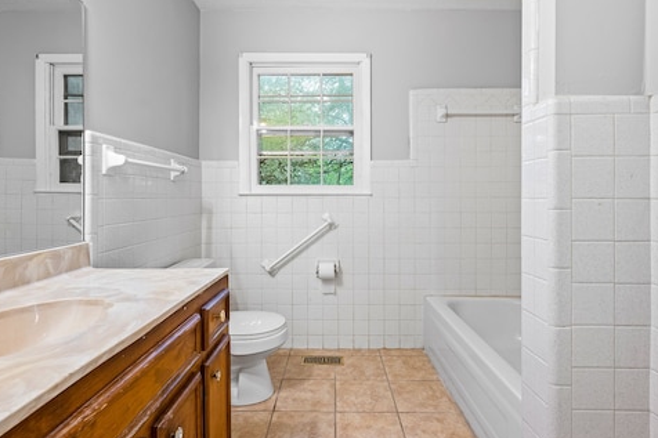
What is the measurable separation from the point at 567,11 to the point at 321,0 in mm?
1911

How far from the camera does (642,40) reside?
111 centimetres

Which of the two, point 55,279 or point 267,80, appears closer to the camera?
point 55,279

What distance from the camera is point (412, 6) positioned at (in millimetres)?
2704

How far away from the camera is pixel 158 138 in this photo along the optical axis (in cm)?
216

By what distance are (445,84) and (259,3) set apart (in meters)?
1.41

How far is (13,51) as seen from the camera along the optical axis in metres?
1.17

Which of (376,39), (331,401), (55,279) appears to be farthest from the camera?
(376,39)

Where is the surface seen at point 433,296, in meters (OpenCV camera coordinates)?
(0.73, 0.54, 2.76)

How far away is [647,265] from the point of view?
3.66 ft

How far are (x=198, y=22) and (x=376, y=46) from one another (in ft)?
4.12

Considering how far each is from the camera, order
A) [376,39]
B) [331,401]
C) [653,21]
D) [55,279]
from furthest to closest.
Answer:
[376,39]
[331,401]
[55,279]
[653,21]

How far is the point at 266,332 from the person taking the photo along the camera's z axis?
6.59 ft

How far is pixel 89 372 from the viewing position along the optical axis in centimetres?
68

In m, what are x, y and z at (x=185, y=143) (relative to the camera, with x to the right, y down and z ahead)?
(-0.92, -0.49, 2.55)

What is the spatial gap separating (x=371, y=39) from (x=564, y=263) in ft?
7.11

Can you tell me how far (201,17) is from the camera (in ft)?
9.05

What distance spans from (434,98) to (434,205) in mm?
747

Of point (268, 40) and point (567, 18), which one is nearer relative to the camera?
point (567, 18)

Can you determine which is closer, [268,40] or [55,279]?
[55,279]

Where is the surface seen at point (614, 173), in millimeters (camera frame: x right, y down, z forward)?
(810, -130, 1108)

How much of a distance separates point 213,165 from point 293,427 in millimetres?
1761

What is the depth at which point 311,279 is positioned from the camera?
2.79 metres
